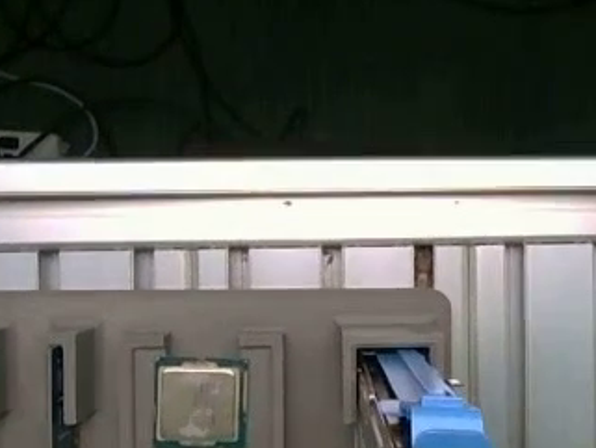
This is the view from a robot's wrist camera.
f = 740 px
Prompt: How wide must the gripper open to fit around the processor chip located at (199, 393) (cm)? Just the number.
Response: 3.4

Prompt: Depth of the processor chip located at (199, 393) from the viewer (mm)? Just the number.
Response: 287

